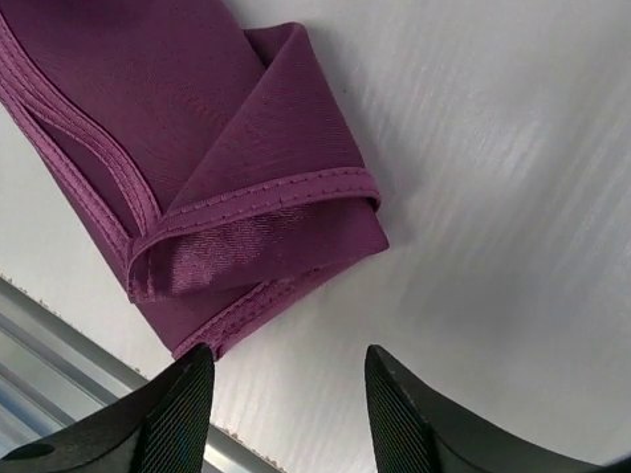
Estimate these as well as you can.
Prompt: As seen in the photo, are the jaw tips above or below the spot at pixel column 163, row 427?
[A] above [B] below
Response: A

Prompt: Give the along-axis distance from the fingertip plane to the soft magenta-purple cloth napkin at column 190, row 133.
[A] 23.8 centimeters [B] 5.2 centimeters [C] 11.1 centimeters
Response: B

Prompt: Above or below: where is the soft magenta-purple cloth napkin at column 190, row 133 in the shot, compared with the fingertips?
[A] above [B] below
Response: A

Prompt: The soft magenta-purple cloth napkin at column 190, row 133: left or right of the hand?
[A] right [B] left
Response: B

